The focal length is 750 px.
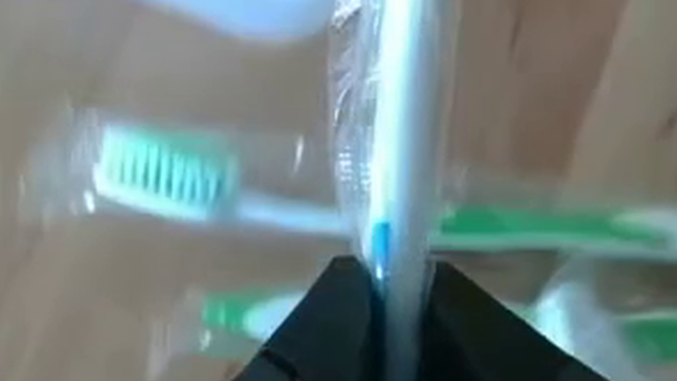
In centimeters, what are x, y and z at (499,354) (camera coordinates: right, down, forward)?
(1.6, 1.7, 7.6)

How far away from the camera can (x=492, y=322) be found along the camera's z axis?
84mm

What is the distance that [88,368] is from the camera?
0.18 meters

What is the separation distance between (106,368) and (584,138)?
13.4 centimetres

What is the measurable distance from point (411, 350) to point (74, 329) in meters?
0.12

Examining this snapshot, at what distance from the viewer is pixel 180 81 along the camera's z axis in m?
0.19

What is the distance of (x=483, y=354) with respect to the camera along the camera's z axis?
7.6 centimetres

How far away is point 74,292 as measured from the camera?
18.4cm

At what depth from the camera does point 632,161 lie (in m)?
0.19

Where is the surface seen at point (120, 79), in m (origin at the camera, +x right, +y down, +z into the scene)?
(-0.057, -0.029, 0.192)

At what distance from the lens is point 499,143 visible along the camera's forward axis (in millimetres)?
191

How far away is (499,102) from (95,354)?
12.1 centimetres

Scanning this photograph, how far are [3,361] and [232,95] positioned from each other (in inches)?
3.46

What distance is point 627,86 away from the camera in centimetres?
19.7

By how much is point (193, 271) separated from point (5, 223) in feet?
0.16

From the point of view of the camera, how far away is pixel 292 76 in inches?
7.70

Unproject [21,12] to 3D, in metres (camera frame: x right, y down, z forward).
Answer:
(-0.085, -0.048, 0.195)
